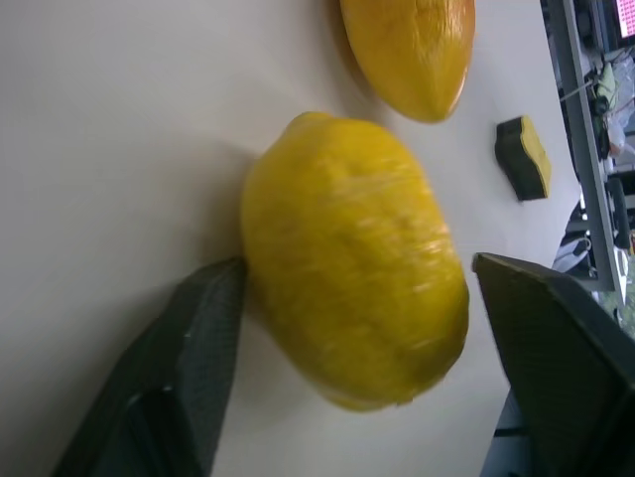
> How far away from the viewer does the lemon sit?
7.8 cm
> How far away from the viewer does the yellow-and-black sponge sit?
29.5 cm
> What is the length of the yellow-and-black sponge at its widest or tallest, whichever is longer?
7.0 cm
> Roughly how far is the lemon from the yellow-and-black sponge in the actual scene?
27.2 cm
